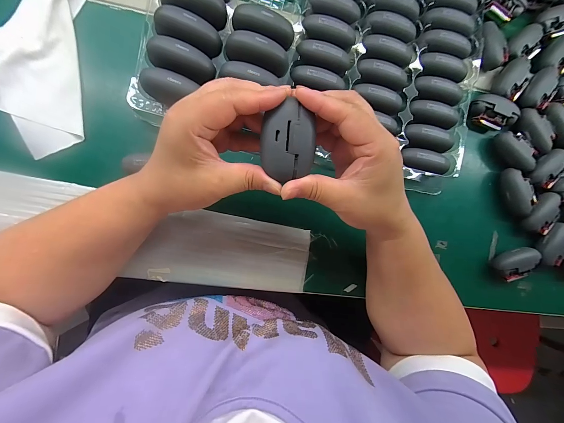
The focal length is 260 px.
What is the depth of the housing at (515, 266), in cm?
36.4
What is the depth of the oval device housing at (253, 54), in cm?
28.9
